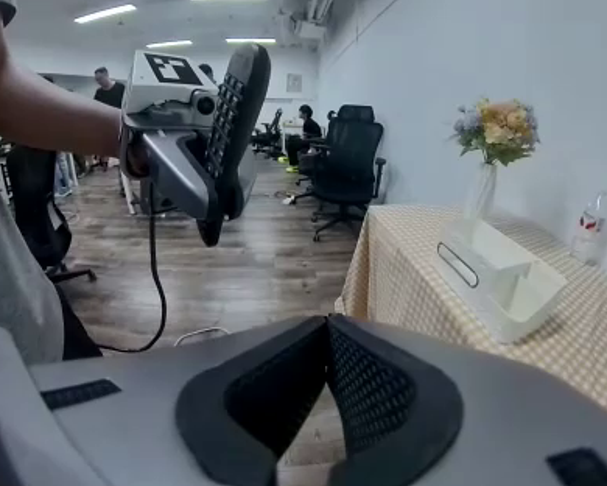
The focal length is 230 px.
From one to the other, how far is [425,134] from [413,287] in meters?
1.256

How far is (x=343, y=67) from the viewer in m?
3.017

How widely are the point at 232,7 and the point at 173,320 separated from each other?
488.3 cm

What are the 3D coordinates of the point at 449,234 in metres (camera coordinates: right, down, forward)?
(0.286, -0.009, 0.415)

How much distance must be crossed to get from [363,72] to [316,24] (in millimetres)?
2492

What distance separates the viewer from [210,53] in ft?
12.806

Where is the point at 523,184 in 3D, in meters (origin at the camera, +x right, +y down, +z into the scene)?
(0.833, -0.189, 0.652)

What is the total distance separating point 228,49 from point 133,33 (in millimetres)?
2105

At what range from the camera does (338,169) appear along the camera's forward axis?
2.076 meters

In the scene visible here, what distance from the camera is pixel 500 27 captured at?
1.742 ft

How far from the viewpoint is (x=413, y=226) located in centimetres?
63.6

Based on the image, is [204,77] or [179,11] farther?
[179,11]

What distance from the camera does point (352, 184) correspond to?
2.039 meters

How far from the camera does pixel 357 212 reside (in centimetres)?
237.8

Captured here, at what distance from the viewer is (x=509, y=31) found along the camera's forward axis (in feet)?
1.641

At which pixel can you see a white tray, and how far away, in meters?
(511, 273), 0.303 meters

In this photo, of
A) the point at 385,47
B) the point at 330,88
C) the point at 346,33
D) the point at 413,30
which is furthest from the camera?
the point at 330,88

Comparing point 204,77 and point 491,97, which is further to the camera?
point 491,97
